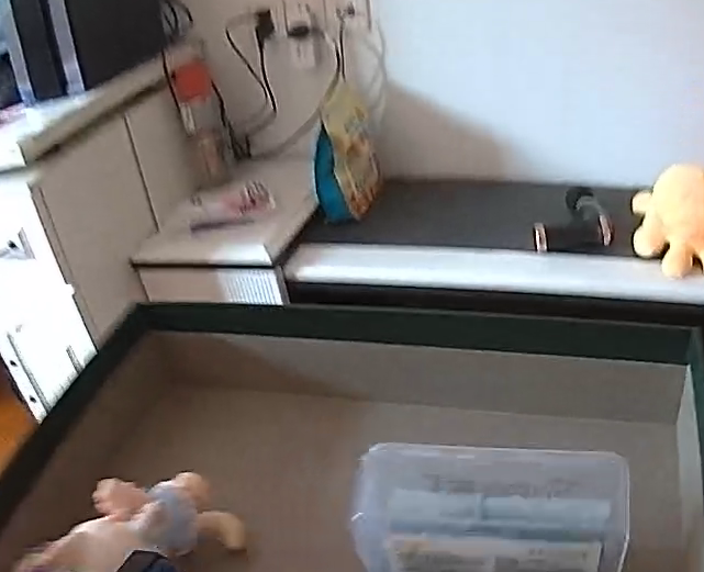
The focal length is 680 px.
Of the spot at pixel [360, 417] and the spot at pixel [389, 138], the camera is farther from the spot at pixel [389, 138].
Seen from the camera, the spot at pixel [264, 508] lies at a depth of 288 millimetres.
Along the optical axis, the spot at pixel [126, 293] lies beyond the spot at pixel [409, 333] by 898 millimetres.
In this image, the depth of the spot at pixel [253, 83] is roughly 1351 millimetres.
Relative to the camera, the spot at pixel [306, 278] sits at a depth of 1111 millimetres.
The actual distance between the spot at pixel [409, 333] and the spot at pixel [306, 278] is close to 808 millimetres.
